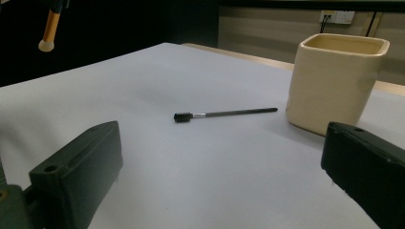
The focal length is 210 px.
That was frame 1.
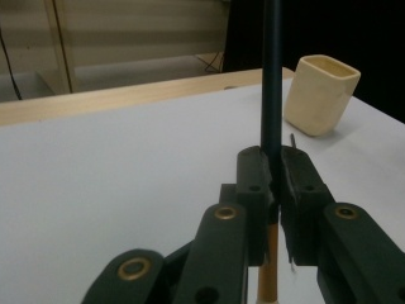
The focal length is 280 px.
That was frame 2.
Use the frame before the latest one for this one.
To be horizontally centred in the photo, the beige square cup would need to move left.
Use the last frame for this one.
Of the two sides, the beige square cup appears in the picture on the right.
